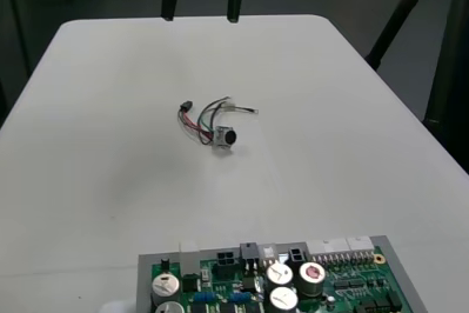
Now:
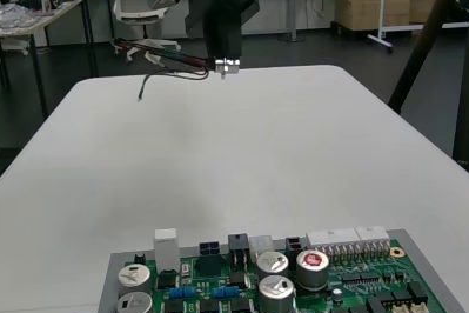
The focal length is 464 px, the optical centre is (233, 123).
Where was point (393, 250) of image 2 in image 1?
[376, 256]
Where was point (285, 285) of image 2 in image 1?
[291, 297]
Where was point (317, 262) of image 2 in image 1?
[316, 275]
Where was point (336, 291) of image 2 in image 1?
[330, 298]
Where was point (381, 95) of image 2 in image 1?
[360, 31]
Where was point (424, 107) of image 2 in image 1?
[401, 46]
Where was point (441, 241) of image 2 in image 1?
[410, 214]
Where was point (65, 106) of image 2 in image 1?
[53, 53]
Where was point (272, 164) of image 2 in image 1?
[260, 128]
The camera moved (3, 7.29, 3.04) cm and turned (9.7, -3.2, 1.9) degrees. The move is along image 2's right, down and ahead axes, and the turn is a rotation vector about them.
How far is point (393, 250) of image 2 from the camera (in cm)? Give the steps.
In image 1: (376, 256)
Lens distortion: small
With the camera's turn undone = (376, 256) rotated by (-9.7, 3.2, -1.9) degrees = (422, 344)
Parallax in y = 344 - 250 = 94 px
Pixels from centre = 344 - 123 = 221 px
Depth = (focal length × move down - pixels from centre × move ahead) / parallax = (464 × 7.29 - 221 × 3.04) / 94 = (3382.56 - 671.84) / 94 = 2710.72 / 94 = 28.8 cm
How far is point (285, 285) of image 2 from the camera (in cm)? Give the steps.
In image 1: (291, 297)
Lens distortion: small
With the camera's turn undone = (291, 297) rotated by (-9.7, 3.2, -1.9) degrees = (331, 393)
Parallax in y = 393 - 285 = 108 px
Pixels from centre = 393 - 123 = 270 px
Depth = (focal length × move down - pixels from centre × move ahead) / parallax = (464 × 7.29 - 270 × 3.04) / 108 = (3382.56 - 820.8) / 108 = 2561.76 / 108 = 23.7 cm
